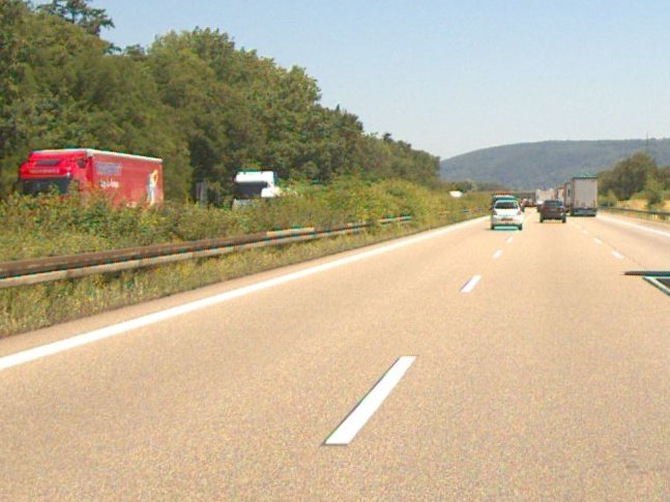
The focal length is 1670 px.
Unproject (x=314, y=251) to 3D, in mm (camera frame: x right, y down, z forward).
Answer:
(-507, -11, 44009)

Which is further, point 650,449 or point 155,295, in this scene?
point 155,295

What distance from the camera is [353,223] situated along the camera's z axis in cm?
5650

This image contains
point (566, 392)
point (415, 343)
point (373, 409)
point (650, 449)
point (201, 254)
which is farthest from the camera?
point (201, 254)

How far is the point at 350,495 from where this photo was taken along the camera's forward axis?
8919 millimetres

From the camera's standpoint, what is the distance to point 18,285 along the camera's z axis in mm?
20893

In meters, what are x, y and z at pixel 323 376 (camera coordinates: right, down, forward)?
(-0.09, 1.05, 14.88)

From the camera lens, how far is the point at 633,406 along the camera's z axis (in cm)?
1245

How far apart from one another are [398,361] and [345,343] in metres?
2.17

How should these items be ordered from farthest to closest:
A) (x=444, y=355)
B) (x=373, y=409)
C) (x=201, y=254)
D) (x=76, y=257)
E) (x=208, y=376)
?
(x=201, y=254) > (x=76, y=257) > (x=444, y=355) > (x=208, y=376) > (x=373, y=409)

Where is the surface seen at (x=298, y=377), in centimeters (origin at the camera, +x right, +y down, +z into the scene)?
(-30, 104, 1481)

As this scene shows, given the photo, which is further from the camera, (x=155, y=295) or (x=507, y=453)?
(x=155, y=295)

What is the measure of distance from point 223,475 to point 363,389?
4.29 m

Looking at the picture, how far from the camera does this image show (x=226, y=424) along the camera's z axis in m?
11.8

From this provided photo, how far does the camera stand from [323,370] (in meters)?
15.4

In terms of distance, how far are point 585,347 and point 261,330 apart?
4324mm

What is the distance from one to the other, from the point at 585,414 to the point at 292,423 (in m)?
2.12

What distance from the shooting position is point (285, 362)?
16.0 meters

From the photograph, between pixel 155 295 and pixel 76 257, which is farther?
pixel 155 295

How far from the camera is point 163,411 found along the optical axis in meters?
12.5

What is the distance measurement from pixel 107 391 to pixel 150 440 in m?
2.93

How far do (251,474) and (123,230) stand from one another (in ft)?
62.6

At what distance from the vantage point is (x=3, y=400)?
13.3m
